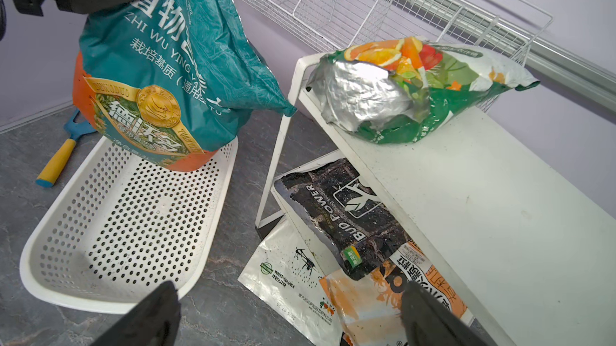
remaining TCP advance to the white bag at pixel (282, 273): 238 mm.
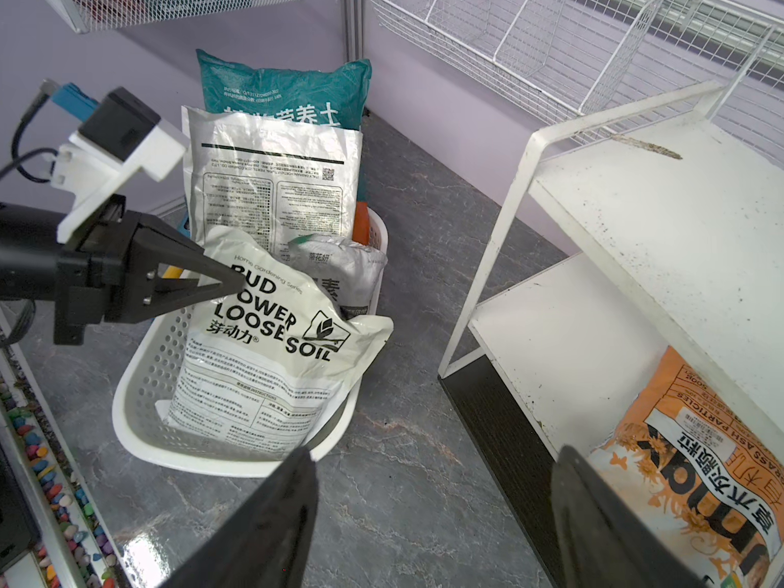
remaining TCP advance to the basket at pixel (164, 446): 167 mm.
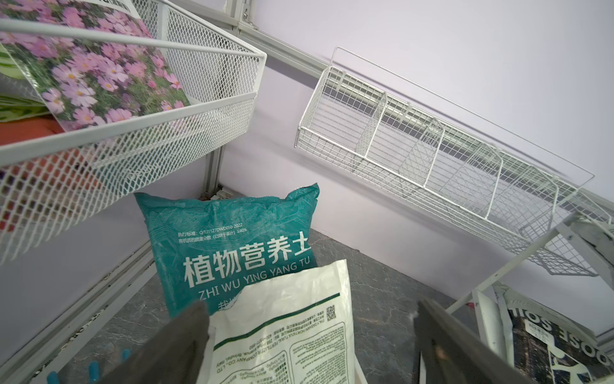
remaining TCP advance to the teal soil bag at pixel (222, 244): 140 mm.
